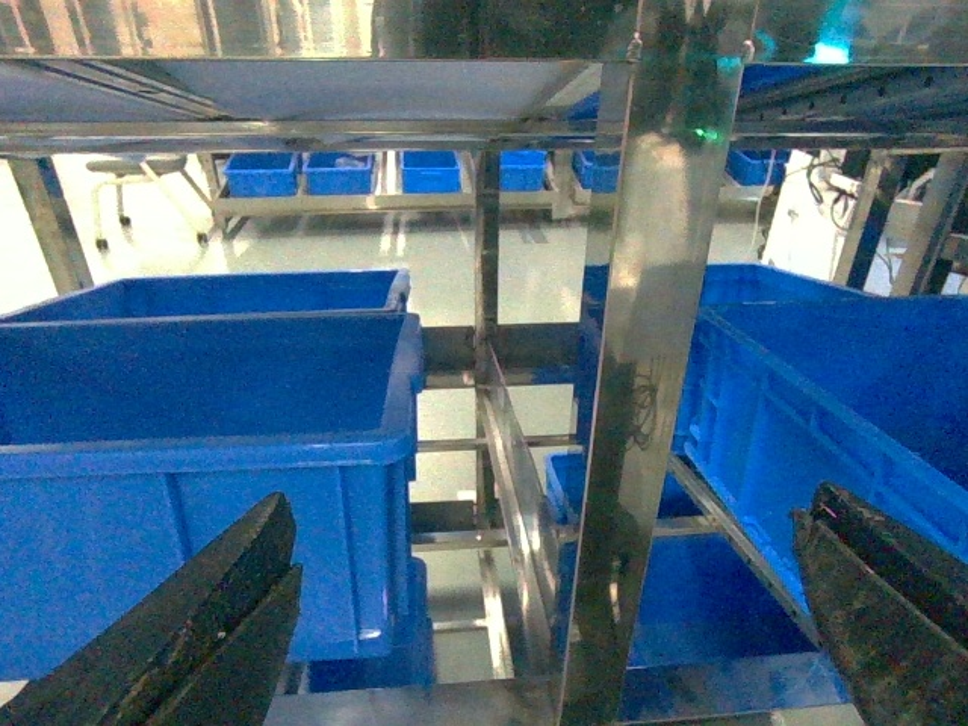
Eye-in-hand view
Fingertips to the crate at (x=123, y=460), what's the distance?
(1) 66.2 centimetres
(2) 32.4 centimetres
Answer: 2
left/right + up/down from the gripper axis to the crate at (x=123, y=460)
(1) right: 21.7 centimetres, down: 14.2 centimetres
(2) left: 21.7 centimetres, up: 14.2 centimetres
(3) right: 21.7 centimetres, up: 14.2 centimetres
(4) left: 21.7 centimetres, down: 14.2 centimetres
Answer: 4
